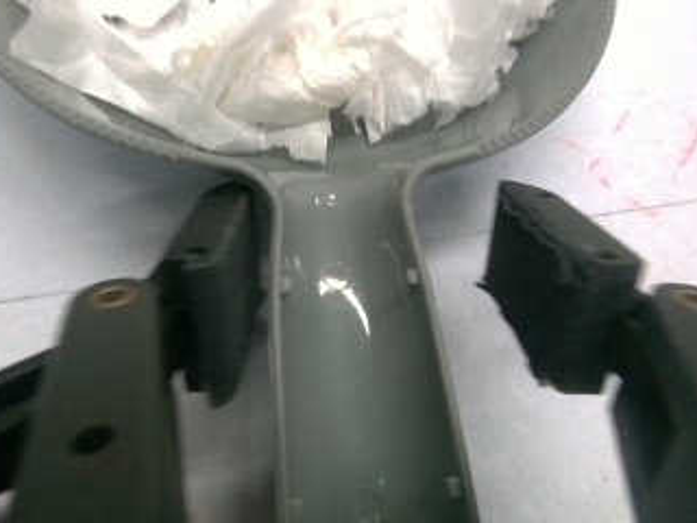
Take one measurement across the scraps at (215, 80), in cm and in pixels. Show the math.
Physical span ≈ 10.1 cm
Opposite edges: (57, 80), (497, 80)
Span in the image = 497 − 57 = 440 px
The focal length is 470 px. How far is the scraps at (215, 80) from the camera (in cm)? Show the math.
Depth = focal length × physical span ÷ span in the image = 470 × 10.1 ÷ 440 = 10.8 cm
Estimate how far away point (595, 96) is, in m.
0.150
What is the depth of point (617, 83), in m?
0.154
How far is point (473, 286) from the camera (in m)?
0.122
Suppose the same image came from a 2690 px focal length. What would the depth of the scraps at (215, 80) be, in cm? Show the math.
Depth = focal length × physical span ÷ span in the image = 2690 × 10.1 ÷ 440 = 61.7 cm
